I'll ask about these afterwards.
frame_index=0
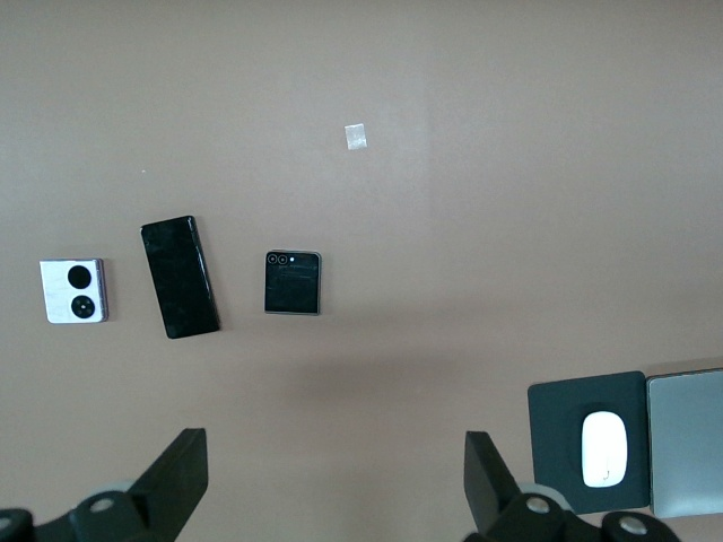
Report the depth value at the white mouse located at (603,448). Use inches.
It's 23.5 inches away.
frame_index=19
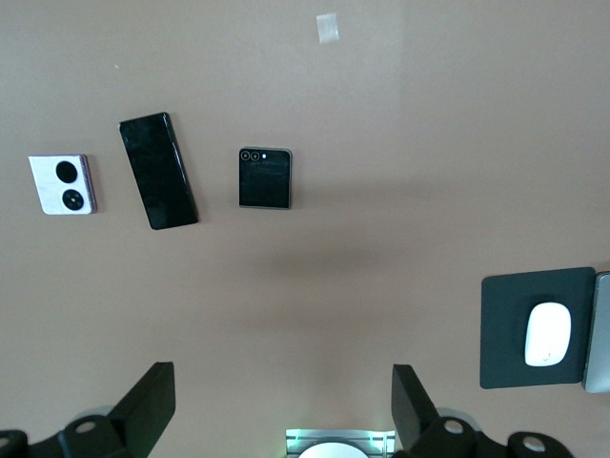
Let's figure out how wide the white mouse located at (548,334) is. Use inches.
Probably around 2.5 inches.
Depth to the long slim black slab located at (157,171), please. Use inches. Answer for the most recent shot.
Roughly 20.2 inches.
